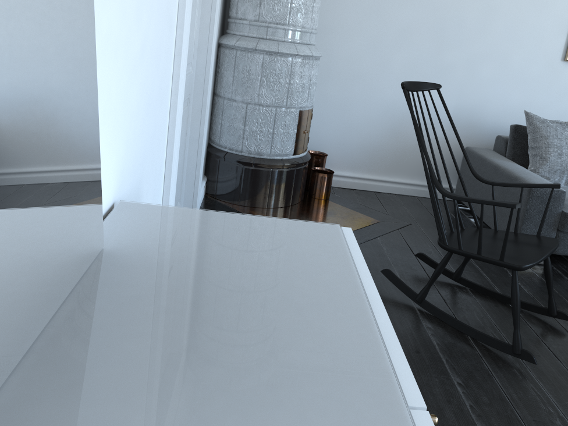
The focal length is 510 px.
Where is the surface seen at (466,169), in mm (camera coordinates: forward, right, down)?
(3839, 1374, -327)

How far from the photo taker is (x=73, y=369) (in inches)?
353

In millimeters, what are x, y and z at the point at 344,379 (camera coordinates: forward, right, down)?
(9168, 1041, 2820)

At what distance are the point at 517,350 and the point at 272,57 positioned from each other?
2055 mm

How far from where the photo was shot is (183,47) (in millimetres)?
1697

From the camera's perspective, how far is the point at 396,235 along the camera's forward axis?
10.8 feet

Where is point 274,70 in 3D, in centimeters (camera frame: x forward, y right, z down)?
(312, -6, -89)

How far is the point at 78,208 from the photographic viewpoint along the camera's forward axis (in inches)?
32.1

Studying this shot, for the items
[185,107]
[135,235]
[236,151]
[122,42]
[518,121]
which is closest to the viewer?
[122,42]

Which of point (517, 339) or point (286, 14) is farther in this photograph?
point (286, 14)

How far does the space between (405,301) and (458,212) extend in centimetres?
52

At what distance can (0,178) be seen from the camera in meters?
0.56

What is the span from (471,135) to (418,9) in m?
1.08

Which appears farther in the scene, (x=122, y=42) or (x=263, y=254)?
(x=263, y=254)

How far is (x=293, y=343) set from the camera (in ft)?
31.3

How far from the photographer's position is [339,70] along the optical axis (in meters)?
3.79

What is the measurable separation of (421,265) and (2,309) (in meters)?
2.56

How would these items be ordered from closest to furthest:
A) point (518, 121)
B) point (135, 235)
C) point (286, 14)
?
point (286, 14), point (518, 121), point (135, 235)

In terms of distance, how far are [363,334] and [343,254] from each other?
1.46 meters

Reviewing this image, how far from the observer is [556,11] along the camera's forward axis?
3691mm

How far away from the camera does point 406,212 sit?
12.3 ft

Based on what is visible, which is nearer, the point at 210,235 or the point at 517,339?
the point at 517,339

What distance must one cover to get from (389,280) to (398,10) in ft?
6.91
